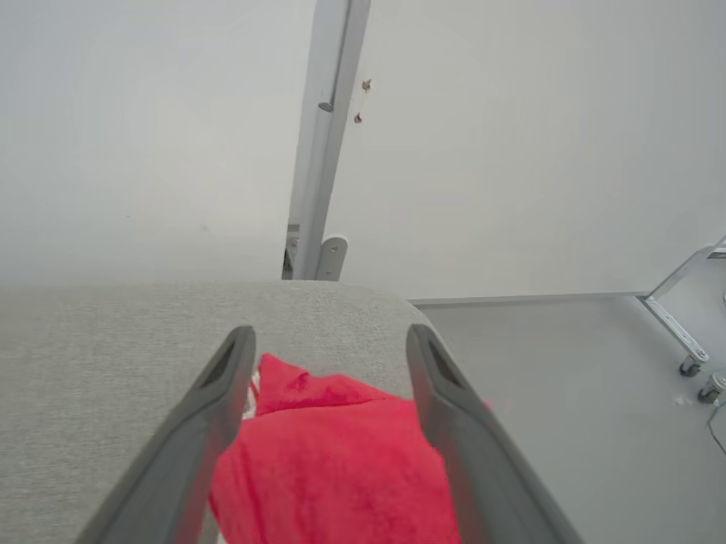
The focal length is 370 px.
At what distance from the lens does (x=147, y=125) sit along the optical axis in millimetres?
349

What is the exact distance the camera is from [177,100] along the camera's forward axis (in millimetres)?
344

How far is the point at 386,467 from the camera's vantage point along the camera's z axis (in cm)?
22.0

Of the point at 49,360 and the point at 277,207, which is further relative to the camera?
the point at 277,207

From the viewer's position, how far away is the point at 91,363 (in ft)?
0.825

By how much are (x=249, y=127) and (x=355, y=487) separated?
356 millimetres

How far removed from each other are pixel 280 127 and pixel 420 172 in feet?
0.895

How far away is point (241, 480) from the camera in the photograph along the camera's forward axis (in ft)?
0.587

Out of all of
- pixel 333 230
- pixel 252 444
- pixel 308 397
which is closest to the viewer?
pixel 252 444

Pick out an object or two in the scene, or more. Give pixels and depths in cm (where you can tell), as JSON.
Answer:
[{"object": "smooth floor", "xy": [565, 377]}, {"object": "grey upright post", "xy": [324, 143], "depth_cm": 51.1}, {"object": "red garment", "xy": [330, 461], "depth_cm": 20.6}]

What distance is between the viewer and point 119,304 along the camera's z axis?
0.979ft

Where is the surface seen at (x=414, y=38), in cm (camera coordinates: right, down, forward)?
(6.2, -28.4, 45.4)

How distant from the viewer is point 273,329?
327 mm

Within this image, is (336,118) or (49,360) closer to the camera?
(49,360)

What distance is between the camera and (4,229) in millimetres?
362

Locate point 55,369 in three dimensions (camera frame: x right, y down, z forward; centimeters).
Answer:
(-22.1, 7.1, 24.0)

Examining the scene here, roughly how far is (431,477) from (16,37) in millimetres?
453

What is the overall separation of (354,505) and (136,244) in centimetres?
40.4
